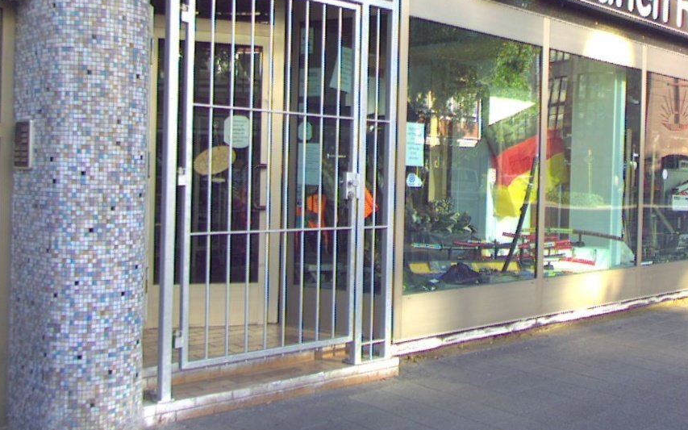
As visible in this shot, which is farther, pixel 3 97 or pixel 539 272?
pixel 539 272

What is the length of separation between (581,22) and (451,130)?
5.50 ft

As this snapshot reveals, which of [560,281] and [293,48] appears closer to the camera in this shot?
[293,48]

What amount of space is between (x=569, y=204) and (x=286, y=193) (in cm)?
392

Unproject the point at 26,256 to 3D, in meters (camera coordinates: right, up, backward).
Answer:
(-1.65, -0.20, -4.21)

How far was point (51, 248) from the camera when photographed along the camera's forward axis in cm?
396

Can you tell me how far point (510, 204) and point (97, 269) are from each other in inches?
188

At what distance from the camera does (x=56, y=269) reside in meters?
3.96

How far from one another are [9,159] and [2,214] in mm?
286

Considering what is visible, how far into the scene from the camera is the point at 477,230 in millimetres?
7841

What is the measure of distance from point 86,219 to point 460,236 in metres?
3.99

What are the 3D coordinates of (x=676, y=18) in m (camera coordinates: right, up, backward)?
(3.36, 1.91, -7.94)

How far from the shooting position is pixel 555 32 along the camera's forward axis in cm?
677

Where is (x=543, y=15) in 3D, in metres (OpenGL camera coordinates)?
(1.67, 1.61, -6.61)

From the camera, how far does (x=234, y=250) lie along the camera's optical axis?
5.24 m

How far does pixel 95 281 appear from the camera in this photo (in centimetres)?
401

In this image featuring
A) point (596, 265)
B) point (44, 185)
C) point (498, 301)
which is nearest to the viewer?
point (44, 185)

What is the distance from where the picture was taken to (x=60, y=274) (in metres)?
3.99

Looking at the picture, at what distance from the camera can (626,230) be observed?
29.9 feet

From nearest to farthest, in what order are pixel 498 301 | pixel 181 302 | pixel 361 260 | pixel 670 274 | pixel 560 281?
pixel 361 260, pixel 181 302, pixel 498 301, pixel 560 281, pixel 670 274

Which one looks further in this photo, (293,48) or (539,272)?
(539,272)

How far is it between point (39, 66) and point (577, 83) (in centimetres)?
589

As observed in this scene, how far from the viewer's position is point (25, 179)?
423cm
